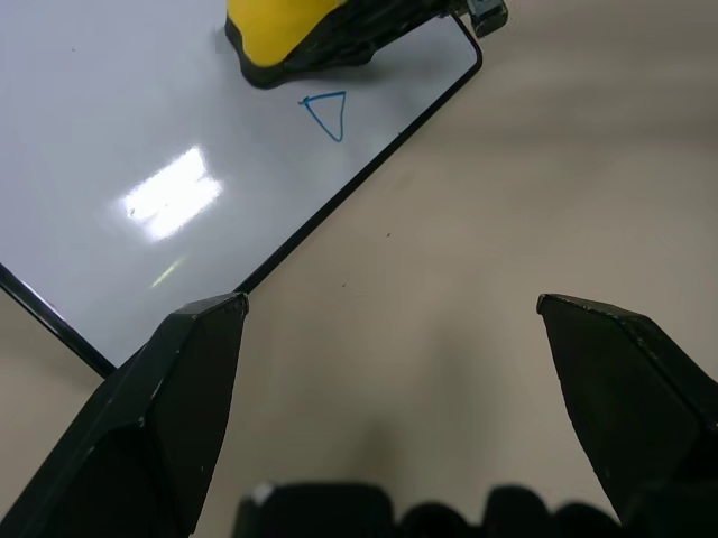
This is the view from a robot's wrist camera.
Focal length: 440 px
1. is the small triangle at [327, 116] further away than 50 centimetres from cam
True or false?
False.
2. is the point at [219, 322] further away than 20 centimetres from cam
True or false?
False.
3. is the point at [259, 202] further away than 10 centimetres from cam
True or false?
True.
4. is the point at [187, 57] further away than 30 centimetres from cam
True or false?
False.
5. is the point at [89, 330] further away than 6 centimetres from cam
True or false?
True.
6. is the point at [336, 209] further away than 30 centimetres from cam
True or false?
False.
